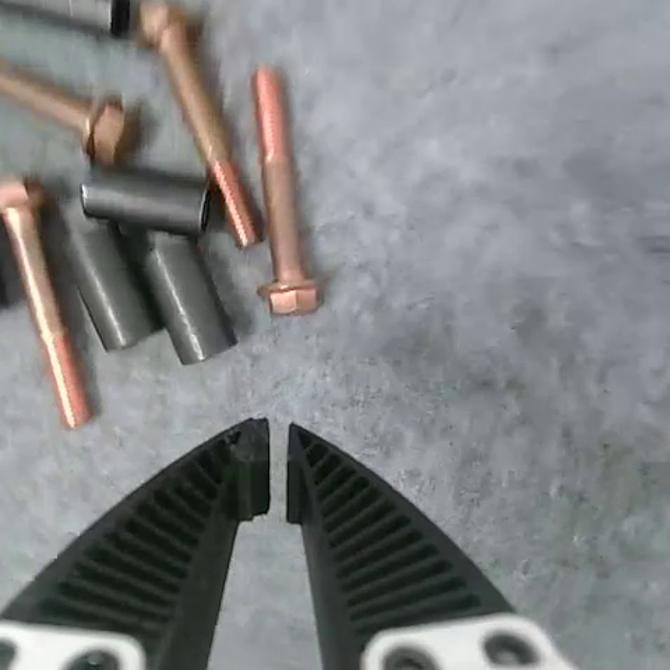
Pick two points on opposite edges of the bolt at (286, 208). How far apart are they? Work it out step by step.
Actual span ≈ 7.6 cm
Opposite edges: (282, 80), (290, 315)
Span in the image = √((290 − 282)² + (315 − 80)²) = 235 px
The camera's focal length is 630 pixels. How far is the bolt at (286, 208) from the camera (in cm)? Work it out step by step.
Depth = focal length × actual span / span in the image = 630 × 7.6 / 235 = 20.4 cm
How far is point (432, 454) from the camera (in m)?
0.21
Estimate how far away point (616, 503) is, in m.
0.21
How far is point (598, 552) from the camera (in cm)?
21.4
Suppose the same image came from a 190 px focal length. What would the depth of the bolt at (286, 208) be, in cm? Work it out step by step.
Depth = focal length × actual span / span in the image = 190 × 7.6 / 235 = 6.1 cm
